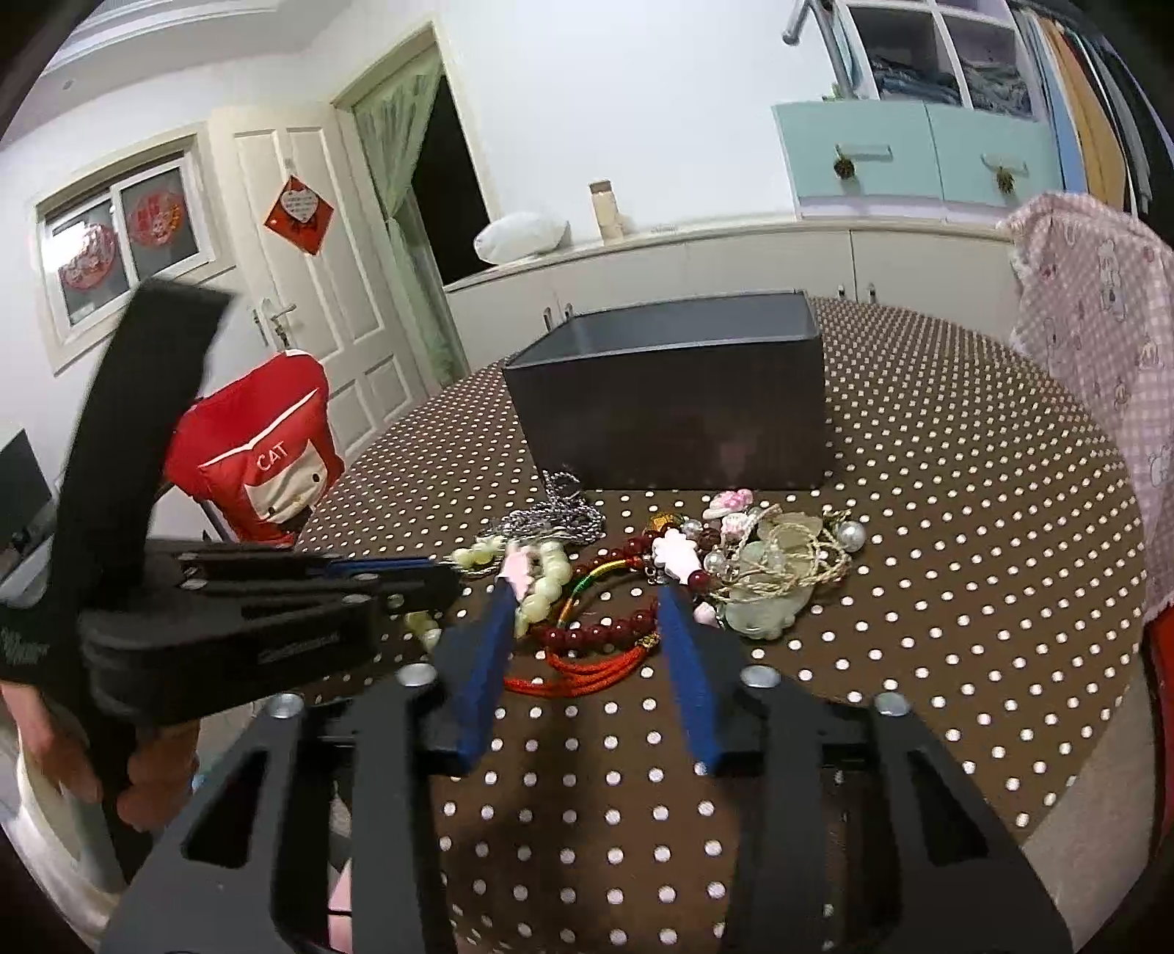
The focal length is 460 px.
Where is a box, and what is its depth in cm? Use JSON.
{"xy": [698, 392], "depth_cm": 17.3}
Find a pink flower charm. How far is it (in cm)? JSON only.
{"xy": [731, 501], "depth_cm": 17.0}
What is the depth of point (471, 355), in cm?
136.7
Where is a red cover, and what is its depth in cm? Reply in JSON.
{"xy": [254, 448], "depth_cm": 79.5}
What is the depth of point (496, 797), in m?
0.103
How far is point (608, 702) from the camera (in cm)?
12.5
